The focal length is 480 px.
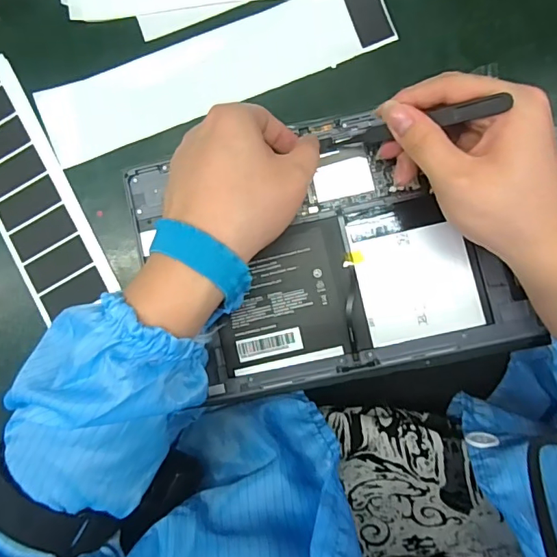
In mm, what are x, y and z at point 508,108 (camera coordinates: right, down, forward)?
(116, -86, 243)

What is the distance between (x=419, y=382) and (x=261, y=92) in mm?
307

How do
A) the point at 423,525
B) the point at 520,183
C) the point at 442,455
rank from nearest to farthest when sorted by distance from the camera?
the point at 520,183 → the point at 423,525 → the point at 442,455

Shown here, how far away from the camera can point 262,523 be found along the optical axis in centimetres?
27.6

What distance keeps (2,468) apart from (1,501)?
0.02 metres

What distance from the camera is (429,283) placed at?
12.54 inches

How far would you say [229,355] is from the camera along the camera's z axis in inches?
12.64

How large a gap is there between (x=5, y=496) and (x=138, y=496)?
2.63 inches

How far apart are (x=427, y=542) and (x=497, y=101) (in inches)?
9.51

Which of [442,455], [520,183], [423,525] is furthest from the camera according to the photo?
[442,455]

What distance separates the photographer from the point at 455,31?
34.4cm

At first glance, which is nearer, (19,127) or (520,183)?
(520,183)

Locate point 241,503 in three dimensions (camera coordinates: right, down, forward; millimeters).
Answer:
(-22, 128, 281)

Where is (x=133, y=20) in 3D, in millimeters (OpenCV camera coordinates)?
(-112, -199, 350)

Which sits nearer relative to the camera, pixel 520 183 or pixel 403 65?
pixel 520 183

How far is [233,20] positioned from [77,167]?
6.37 inches

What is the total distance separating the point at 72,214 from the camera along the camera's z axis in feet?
1.15

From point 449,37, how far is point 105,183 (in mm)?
277

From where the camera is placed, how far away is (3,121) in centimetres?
35.4

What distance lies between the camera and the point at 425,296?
31.9 centimetres

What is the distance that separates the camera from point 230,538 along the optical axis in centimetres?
24.9

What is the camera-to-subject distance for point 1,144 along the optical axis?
35.3 centimetres

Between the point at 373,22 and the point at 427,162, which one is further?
the point at 373,22
